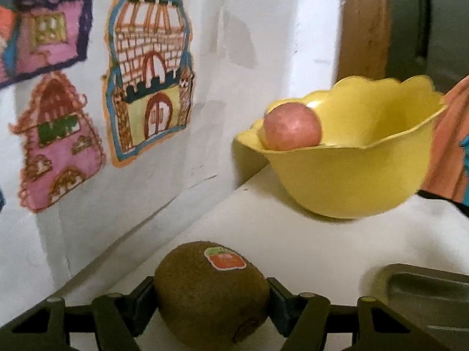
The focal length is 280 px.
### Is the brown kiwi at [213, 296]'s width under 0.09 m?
Yes.

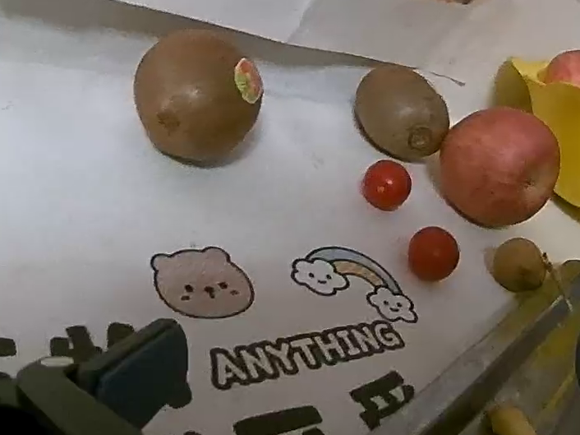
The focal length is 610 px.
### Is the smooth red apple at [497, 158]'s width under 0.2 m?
Yes.

